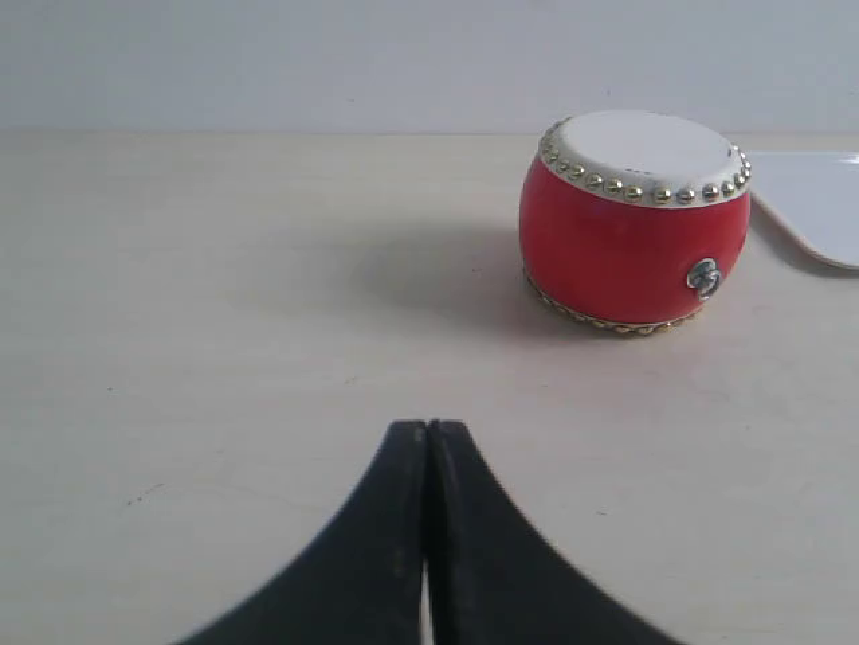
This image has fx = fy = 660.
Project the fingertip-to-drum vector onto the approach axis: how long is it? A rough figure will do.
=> Approximately 25 cm.
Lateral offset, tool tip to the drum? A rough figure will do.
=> Just about 11 cm to the right.
